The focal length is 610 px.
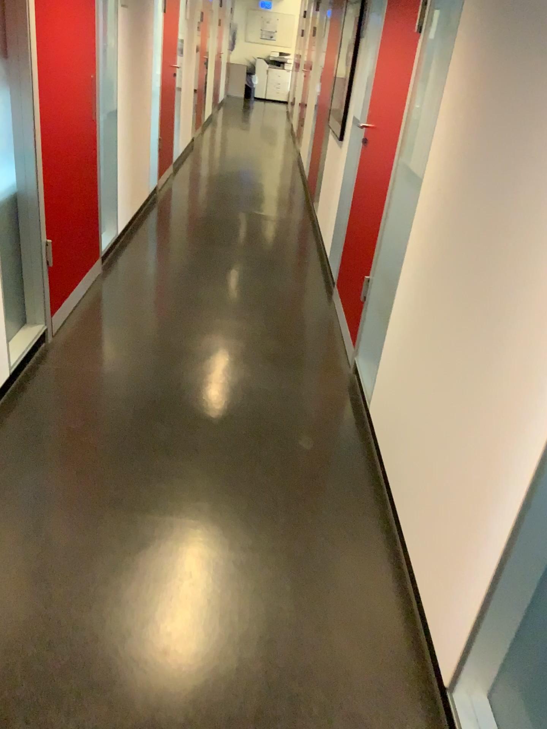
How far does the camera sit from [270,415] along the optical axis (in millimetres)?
2615

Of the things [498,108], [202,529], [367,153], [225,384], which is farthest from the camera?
[367,153]

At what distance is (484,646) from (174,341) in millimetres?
2130

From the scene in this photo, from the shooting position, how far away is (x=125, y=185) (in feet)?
14.5

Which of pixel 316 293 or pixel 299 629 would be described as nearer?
pixel 299 629

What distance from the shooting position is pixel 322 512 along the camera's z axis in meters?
2.11

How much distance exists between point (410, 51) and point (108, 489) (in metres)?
2.20

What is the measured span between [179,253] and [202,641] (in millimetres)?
3166

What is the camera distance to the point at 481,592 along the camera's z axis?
1.32 metres

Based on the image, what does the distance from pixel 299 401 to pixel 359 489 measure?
62 centimetres

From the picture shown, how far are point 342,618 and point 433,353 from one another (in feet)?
2.66

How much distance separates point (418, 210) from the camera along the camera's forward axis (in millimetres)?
2123

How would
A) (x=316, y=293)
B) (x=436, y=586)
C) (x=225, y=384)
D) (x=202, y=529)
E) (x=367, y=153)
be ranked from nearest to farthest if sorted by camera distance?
(x=436, y=586), (x=202, y=529), (x=225, y=384), (x=367, y=153), (x=316, y=293)

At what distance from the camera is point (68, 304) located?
10.6 ft

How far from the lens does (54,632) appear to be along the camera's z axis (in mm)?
1568

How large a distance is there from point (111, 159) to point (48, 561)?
2771 millimetres

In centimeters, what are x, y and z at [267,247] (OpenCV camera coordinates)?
(-4, -85, 473)

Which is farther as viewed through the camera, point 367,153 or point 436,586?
point 367,153

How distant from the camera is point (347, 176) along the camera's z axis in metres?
4.06

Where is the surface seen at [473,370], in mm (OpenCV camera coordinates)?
(491, 33, 1485)

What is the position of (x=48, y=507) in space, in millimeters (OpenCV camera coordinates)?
(-727, 488, 1967)

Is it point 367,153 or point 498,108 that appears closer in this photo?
point 498,108

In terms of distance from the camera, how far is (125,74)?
4.11 metres
